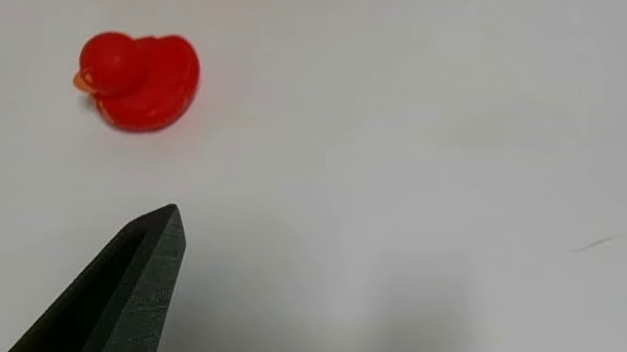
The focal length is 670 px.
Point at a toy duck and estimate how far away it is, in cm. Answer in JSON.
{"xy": [136, 74], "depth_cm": 28.2}
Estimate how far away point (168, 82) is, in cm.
29.2
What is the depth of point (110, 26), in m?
0.331
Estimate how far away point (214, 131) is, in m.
0.309
